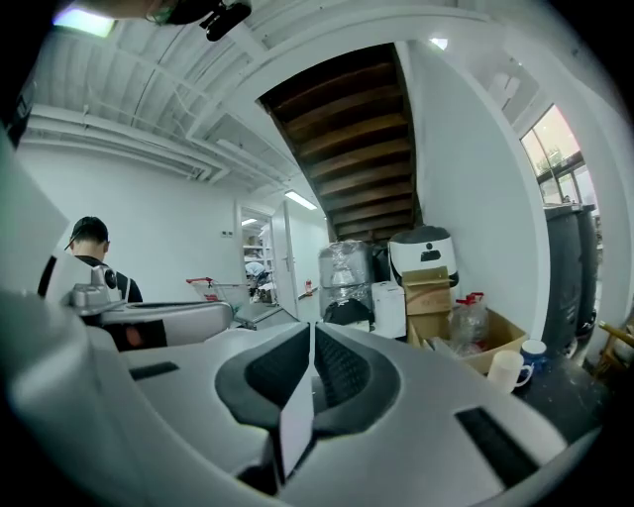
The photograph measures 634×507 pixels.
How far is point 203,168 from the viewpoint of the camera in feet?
4.82

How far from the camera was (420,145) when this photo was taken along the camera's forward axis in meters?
1.28

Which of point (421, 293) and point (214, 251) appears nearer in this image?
point (421, 293)

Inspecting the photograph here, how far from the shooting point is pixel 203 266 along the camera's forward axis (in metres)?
1.68

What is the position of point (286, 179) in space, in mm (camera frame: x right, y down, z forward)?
(-499, -1274, 2517)

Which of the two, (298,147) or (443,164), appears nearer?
(443,164)

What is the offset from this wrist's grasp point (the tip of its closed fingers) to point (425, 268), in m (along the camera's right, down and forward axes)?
(0.860, 0.088, 0.888)

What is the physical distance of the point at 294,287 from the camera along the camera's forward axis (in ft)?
7.62

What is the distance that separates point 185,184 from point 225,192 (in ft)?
2.10

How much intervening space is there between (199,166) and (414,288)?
2476mm

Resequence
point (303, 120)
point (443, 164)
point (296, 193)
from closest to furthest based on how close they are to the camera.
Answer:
point (443, 164) < point (303, 120) < point (296, 193)

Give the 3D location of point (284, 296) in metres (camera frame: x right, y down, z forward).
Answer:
(-0.546, 0.844, 2.647)

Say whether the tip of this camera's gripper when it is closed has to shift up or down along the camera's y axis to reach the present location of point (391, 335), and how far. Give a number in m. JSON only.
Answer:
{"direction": "down", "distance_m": 0.507}

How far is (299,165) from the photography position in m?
1.54

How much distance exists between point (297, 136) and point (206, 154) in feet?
3.56

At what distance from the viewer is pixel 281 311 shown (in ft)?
9.27

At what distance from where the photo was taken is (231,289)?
1.93m

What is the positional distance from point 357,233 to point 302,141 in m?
1.56

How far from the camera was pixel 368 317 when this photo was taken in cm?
101.6

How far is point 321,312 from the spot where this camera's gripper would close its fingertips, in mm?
1484

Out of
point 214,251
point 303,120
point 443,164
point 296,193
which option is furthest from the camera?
point 296,193

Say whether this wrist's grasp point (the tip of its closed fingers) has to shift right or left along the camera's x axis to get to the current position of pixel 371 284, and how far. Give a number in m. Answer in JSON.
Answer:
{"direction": "right", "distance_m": 0.491}

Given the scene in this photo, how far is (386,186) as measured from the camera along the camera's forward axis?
172.2cm

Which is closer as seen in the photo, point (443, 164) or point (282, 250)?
point (443, 164)

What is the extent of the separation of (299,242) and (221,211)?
2155 millimetres

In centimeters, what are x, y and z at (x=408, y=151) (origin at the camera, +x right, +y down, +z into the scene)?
(97.6, -103.5, 123.3)

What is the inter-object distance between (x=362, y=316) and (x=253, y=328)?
5.596ft
